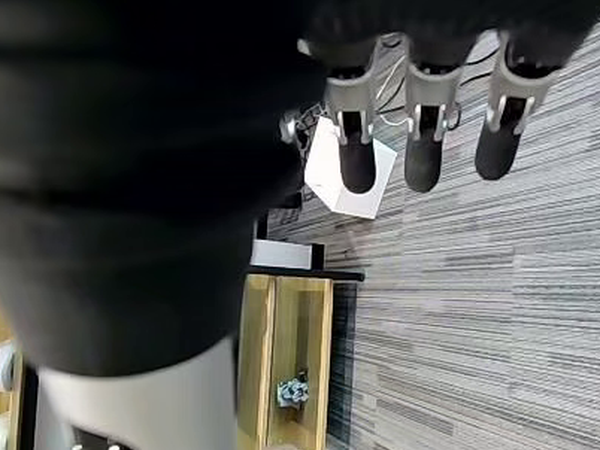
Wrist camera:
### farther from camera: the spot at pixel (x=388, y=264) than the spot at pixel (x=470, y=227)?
yes

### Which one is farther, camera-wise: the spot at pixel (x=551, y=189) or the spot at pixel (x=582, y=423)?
spot at pixel (x=551, y=189)

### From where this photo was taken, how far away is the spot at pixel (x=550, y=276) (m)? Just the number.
0.778

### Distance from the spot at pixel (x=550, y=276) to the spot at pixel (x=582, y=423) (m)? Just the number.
0.246

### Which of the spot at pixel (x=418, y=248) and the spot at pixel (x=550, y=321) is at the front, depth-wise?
spot at pixel (x=550, y=321)

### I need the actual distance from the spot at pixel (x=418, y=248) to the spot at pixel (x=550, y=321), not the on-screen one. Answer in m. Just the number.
0.400

